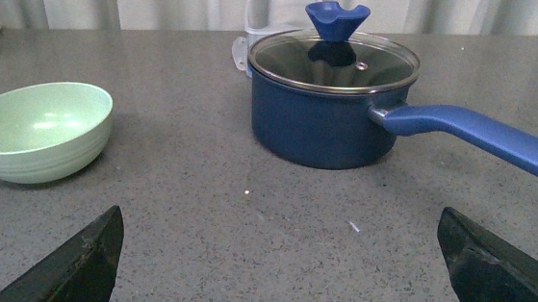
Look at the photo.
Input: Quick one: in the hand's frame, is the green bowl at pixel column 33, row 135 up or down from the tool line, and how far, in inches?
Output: down 5.4 in
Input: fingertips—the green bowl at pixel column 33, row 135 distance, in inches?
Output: about 15.0 in
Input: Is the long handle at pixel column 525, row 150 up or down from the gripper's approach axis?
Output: down
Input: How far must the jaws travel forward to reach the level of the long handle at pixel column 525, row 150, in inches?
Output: about 4.9 in
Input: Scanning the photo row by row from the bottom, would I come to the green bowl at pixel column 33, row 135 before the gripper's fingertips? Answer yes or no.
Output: no
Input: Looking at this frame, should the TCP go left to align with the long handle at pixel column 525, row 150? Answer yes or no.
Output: no
